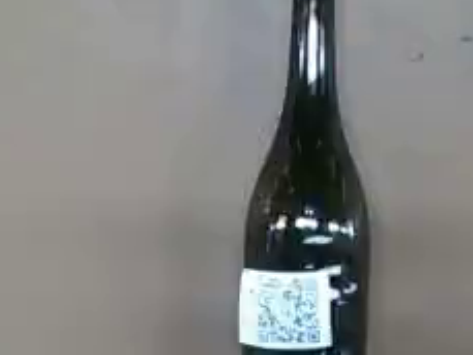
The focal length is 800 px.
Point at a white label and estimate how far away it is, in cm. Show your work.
Pixel: (290, 308)
Endpoints: (240, 308), (331, 308)
Span in pixels = 331 - 240 = 91 px
True span ≈ 6.1 cm
Distance = focal length · true span / span in pixels = 800 · 6.1 / 91 = 53.6 cm
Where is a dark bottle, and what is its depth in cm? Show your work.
Pixel: (308, 207)
Endpoints: (252, 193), (364, 196)
Span in pixels = √((364 - 252)² + (196 - 193)²) = 112 px
True span ≈ 7.5 cm
Distance = focal length · true span / span in pixels = 800 · 7.5 / 112 = 53.6 cm
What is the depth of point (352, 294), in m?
0.52
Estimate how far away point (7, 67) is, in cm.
57.7
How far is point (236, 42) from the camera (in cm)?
56.6
